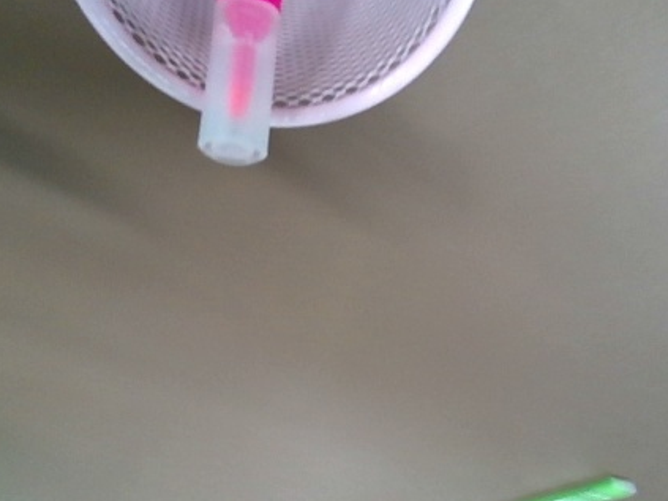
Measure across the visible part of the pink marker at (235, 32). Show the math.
Physical size ≈ 1.5 cm
Opposite edges: (213, 30), (275, 38)
Apparent size = √((275 - 213)² + (38 - 30)²) = 63 px
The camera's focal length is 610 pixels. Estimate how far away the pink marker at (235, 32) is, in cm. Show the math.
Depth = focal length · physical size / apparent size = 610 · 1.5 / 63 = 14.5 cm
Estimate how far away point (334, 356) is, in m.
0.373
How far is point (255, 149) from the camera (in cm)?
14.5
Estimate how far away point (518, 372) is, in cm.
41.4
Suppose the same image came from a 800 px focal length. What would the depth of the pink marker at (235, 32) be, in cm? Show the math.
Depth = focal length · physical size / apparent size = 800 · 1.5 / 63 = 19.0 cm
